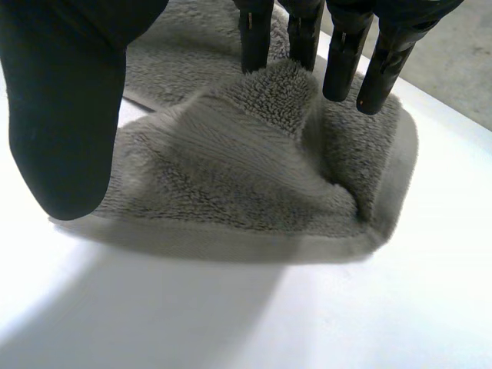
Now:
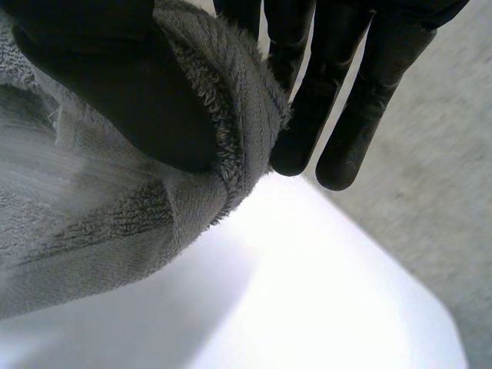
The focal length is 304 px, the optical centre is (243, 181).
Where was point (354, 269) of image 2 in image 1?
[438, 127]
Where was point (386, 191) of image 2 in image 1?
[461, 49]
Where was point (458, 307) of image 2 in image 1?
out of view
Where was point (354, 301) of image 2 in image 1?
[446, 150]
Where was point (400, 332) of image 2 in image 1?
out of view
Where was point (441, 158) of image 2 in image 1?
out of view
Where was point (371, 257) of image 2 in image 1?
[451, 119]
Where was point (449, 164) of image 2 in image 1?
out of view
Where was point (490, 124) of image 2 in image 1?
out of view
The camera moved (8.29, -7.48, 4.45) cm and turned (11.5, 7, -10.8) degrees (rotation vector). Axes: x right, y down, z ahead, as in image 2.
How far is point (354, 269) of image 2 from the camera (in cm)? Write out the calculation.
In image 1: (438, 127)
Lens distortion: small
Without the rotation = (438, 127) rotated by (-11.5, -7, 10.8) degrees = (389, 221)
Disparity in y = 221 - 269 = -48 px
Pixels from centre = 221 - 181 = 40 px
Depth = (focal length × move down - pixels from centre × move ahead) / disparity = (304 × (-7.48) - 40 × 4.45) / (-48) = (-2273.92 - 178) / (-48) = -2451.92 / (-48) = 51.1 cm
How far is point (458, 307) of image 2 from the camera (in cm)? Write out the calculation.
In image 1: out of view, so can't triangulate
Estimated depth ≈ 61.3 cm
